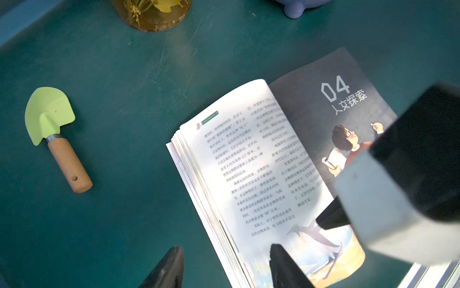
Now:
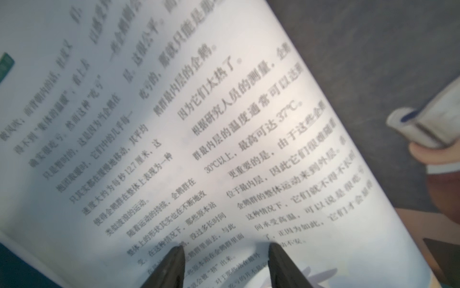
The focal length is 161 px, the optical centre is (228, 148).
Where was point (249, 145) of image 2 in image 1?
[277, 152]
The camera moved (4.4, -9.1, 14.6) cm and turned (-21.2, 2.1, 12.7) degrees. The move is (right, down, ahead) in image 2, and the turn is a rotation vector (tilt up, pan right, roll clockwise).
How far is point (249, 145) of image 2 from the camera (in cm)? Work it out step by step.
Match in image 1: (277, 152)
Lens distortion: small
Without the rotation = (277, 152) rotated by (21.2, -2.1, -12.7) degrees = (267, 80)
Parallax in y = 80 - 145 = -65 px
Pixels from centre = 80 - 148 = -68 px
Depth = (focal length * move down - pixels from centre * move ahead) / parallax = (161 * (-9.1) - (-68) * 14.6) / (-65) = (-1465.1 - (-992.8)) / (-65) = -472.3 / (-65) = 7.3 cm
